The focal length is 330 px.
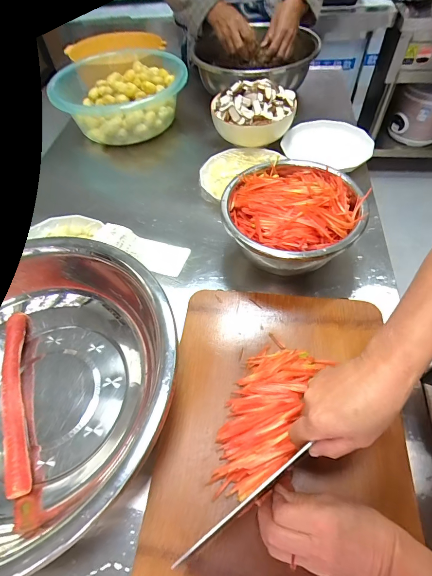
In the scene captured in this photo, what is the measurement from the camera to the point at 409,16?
3.263 feet

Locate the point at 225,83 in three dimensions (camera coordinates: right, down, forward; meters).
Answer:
(0.025, -0.516, 0.821)

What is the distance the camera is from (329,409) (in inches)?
11.46

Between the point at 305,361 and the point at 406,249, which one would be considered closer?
the point at 305,361

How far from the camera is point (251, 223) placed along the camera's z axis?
51.0 centimetres

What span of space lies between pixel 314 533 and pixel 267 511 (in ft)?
0.16

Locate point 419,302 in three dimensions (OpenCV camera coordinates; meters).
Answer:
(0.186, 0.013, 0.298)

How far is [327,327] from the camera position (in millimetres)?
477

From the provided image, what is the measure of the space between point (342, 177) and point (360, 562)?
1.691 feet

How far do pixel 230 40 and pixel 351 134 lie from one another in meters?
0.39

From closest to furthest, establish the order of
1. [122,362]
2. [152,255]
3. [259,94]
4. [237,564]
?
[237,564] → [122,362] → [152,255] → [259,94]

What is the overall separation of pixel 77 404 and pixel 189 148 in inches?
28.80

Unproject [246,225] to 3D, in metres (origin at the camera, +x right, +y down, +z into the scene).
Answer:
(0.049, -0.100, 0.515)

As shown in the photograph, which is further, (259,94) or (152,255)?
(259,94)

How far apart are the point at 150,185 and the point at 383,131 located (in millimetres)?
1287

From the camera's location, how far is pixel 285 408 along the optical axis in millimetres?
399

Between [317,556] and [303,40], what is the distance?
3.492ft

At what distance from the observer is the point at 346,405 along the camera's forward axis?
286 millimetres

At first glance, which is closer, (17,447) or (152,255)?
(17,447)

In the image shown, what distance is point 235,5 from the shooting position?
2.755ft

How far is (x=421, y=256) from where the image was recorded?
4.833ft

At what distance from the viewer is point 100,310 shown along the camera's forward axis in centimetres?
48.0

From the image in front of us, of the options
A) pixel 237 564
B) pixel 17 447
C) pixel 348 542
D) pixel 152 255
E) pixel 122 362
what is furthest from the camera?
pixel 152 255
